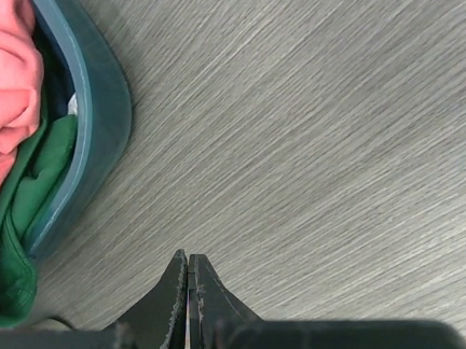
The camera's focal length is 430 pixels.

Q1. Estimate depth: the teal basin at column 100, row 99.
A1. around 0.252 m

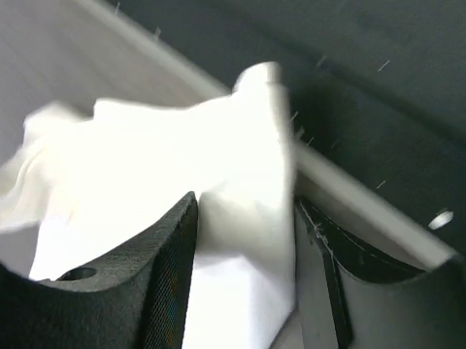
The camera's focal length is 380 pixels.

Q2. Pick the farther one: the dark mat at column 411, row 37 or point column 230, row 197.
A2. point column 230, row 197

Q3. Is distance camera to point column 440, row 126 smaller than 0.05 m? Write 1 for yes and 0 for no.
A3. 0

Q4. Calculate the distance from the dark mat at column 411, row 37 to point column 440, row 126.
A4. around 0.030 m

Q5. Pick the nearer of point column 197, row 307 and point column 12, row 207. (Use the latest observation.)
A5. point column 197, row 307

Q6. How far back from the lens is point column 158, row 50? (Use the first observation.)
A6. around 0.306 m

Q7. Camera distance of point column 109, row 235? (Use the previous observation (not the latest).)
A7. around 0.347 m

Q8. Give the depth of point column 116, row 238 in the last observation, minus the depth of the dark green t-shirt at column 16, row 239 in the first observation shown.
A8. -0.055 m

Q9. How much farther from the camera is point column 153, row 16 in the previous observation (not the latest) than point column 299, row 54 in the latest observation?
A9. 0.159 m

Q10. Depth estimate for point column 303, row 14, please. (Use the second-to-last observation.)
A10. around 0.252 m

